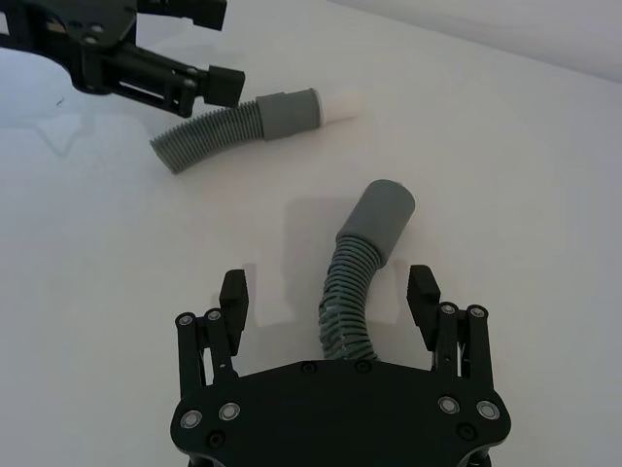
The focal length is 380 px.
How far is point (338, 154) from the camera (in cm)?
24.6
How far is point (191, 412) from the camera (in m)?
0.104
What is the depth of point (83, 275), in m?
0.213
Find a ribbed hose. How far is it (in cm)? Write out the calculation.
Position in the image: (208, 133)
Edge pixels: (158, 156), (260, 115)
Size in the image = √((260 - 158)² + (156 - 115)²) = 110 px
Actual size ≈ 6.8 cm
Distance from the camera = focal length · actual size / size in the image = 380 · 6.8 / 110 = 23.5 cm
